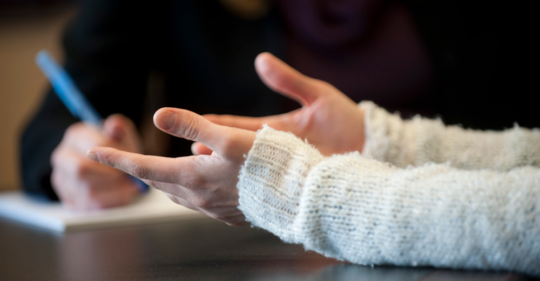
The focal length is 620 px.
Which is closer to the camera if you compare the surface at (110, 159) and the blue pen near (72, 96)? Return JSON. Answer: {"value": "surface at (110, 159)"}
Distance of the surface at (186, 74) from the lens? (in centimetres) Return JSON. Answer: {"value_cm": 56.1}
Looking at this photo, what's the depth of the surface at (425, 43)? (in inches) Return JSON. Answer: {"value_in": 19.8}
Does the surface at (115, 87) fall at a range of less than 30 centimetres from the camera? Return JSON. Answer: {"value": false}
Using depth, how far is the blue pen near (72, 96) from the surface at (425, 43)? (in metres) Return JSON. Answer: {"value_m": 0.283}
